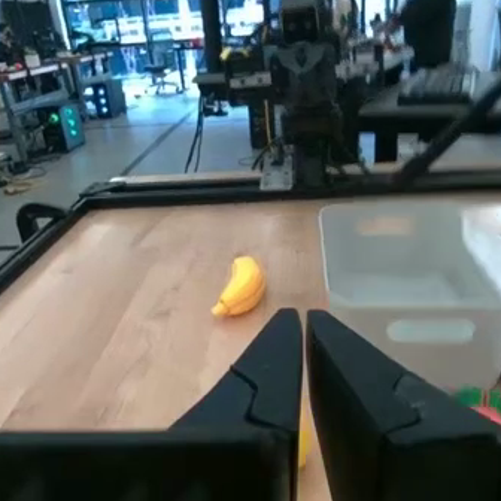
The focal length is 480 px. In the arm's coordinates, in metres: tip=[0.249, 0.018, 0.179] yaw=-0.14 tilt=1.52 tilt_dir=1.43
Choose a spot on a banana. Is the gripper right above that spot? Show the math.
Banana: pixel (240, 285)
Going straight down, the gripper lands: below the image
Error right in the image ≈ -0.040 m
Error up in the image ≈ 0.325 m
Image right, in the arm's axes = (cos(yaw), sin(yaw)) = (cos(-0.14), sin(-0.14)) = (0.990, -0.140)
Image up, in the arm's axes = (-sin(yaw), cos(yaw)) = (0.140, 0.990)
Move = error right * image right + error up * image up = -0.040 * (0.990, -0.140) + 0.325 * (0.140, 0.990) = (0.006, 0.327) m
Target = tip + move = (0.249, 0.018) + (0.006, 0.327) = (0.255, 0.345) m
Distance to move = sqrt(0.006^2 + 0.327^2) = 0.327 m
Lined up (within 0.02 m)? 0.327 >= 0.02, so no
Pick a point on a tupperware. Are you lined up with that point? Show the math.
Tupperware: pixel (415, 290)
Going straight down, the gripper lands: below the image
Error right in the image ≈ 0.131 m
Error up in the image ≈ 0.333 m
Image right, in the arm's axes = (cos(yaw), sin(yaw)) = (cos(-0.14), sin(-0.14)) = (0.990, -0.140)
Image up, in the arm's axes = (-sin(yaw), cos(yaw)) = (0.140, 0.990)
Move = error right * image right + error up * image up = 0.131 * (0.990, -0.140) + 0.333 * (0.140, 0.990) = (0.176, 0.311) m
Target = tip + move = (0.249, 0.018) + (0.176, 0.311) = (0.425, 0.329) m
Distance to move = sqrt(0.176^2 + 0.311^2) = 0.357 m
Lined up (within 0.02 m)? 0.357 >= 0.02, so no
